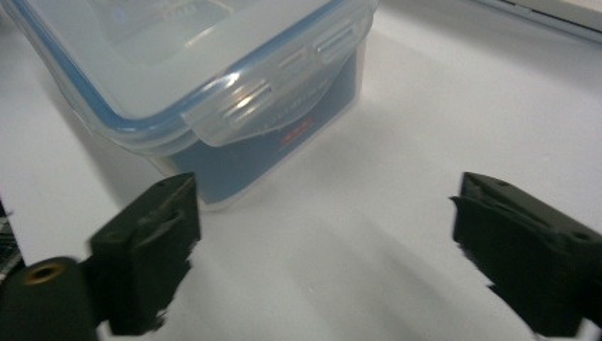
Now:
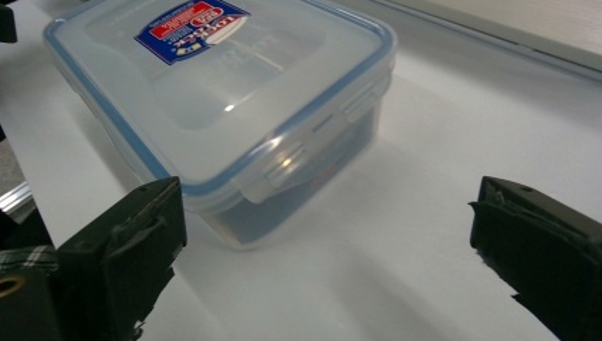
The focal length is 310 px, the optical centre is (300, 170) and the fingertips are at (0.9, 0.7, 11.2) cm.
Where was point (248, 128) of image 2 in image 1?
[205, 63]
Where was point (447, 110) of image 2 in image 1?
[436, 70]
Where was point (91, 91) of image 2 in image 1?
[35, 27]
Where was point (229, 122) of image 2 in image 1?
[184, 56]
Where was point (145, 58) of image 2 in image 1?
out of view
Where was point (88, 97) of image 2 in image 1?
[32, 34]
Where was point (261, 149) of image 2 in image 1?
[218, 84]
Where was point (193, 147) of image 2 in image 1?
[141, 80]
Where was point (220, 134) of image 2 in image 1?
[172, 69]
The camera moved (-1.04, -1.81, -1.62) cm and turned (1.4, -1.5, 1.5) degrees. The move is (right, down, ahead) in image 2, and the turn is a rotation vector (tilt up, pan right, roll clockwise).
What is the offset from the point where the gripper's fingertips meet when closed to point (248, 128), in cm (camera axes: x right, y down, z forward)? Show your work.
Match in image 1: (205, 63)
Lens distortion: small
Without the rotation = (205, 63) rotated by (-1.4, 1.5, -1.5) degrees = (212, 75)
Parallax in y = 75 - 128 = -53 px
Pixels from centre = 75 - 170 = -95 px
Depth = (focal length * move down - pixels from centre * move ahead) / parallax = (310 * (-1.81) - (-95) * (-1.62)) / (-53) = (-561.1 - 153.9) / (-53) = -715 / (-53) = 13.5 cm
Right of the camera = (x - centre x) * depth / focal length = (248 - 300) * 13.5 / 310 = -2.3 cm
Down from the camera = (y - centre y) * depth / focal length = (128 - 170) * 13.5 / 310 = -1.8 cm
Offset = (right, down, depth) - fingertips = (-2.3, -1.8, 13.5) - (0.9, 0.7, 11.2) = (-3.2, -2.5, 2.3) cm
Between the fingers? no
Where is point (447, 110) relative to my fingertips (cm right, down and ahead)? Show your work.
Match in image 1: (436, 70)
Lens distortion: small
Without the rotation = (436, 70) rotated by (-1.4, 1.5, -1.5) degrees = (442, 74)
Parallax in y = 74 - 110 = -36 px
Pixels from centre = 74 - 170 = -96 px
Depth = (focal length * move down - pixels from centre * move ahead) / parallax = (310 * (-1.81) - (-96) * (-1.62)) / (-36) = (-561.1 - 155.52) / (-36) = -716.62 / (-36) = 19.9 cm
Right of the camera = (x - centre x) * depth / focal length = (447 - 300) * 19.9 / 310 = 9.4 cm
Down from the camera = (y - centre y) * depth / focal length = (110 - 170) * 19.9 / 310 = -3.9 cm
Offset = (right, down, depth) - fingertips = (9.4, -3.9, 19.9) - (0.9, 0.7, 11.2) = (8.5, -4.6, 8.7) cm
Between the fingers? no
